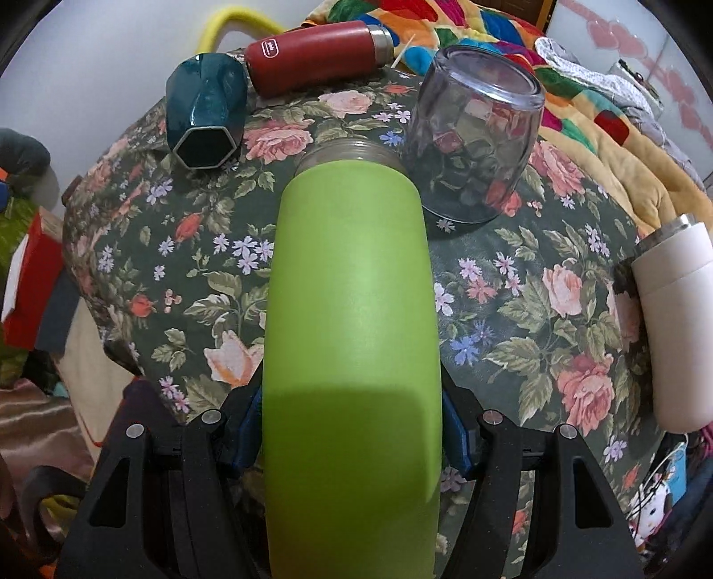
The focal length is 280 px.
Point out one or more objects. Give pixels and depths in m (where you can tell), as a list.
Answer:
- lime green cup [352, 339]: 0.071 m
- floral bedspread [513, 312]: 0.130 m
- clear glass [477, 138]
- white cup [673, 325]

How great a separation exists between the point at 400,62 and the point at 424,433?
0.513 meters

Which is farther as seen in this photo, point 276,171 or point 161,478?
point 276,171

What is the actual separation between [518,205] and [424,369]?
0.141 m

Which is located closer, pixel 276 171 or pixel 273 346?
pixel 273 346

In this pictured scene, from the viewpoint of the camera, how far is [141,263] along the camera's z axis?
0.514ft

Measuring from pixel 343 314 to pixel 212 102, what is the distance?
0.553 ft

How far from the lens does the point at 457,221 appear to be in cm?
14.6

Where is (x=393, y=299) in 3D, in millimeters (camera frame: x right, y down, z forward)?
(13, 1, 76)

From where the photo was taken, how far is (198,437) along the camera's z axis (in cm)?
6.2

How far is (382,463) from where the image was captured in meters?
0.062

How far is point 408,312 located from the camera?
7.7cm

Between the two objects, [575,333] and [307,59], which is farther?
[307,59]

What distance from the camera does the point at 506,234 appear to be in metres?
0.143

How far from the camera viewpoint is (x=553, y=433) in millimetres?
63

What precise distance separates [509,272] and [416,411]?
0.355 feet

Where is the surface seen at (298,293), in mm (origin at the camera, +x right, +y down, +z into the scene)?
(-14, 0, 78)

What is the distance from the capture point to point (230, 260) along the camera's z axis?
0.150 meters
